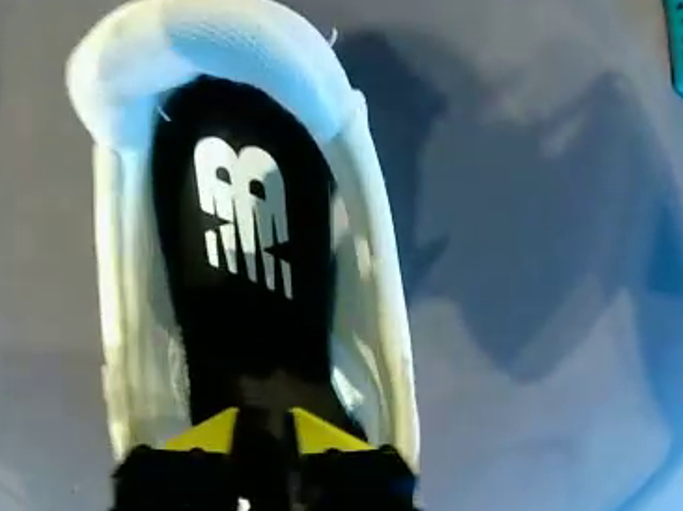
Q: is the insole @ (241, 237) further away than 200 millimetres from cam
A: no
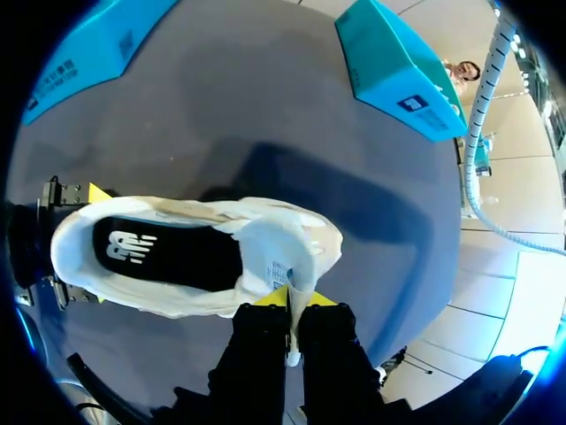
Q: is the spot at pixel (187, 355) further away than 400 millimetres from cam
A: no
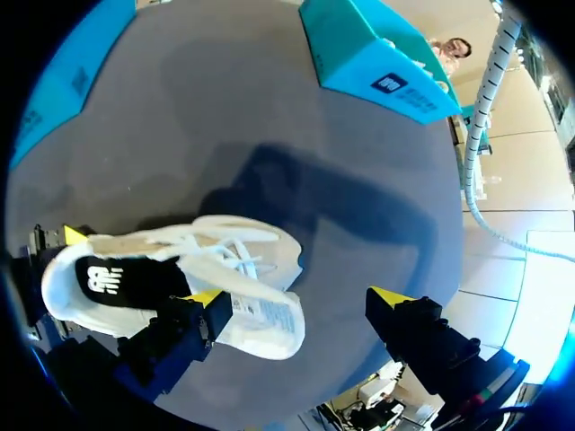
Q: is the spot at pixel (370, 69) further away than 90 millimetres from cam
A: yes
